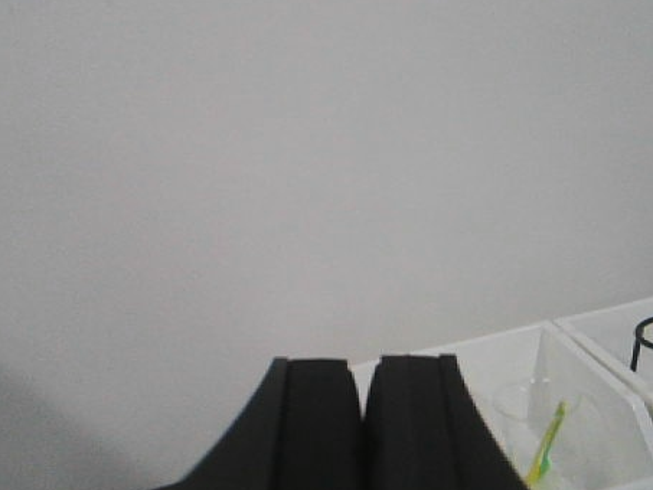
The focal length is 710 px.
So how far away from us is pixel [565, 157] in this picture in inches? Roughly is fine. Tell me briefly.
The distance between the lens and pixel [565, 157] is 30in.
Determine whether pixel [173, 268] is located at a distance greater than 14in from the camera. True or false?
True.
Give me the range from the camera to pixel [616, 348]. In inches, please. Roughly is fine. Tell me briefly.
Relative to the camera, pixel [616, 348] sits at a depth of 29in.
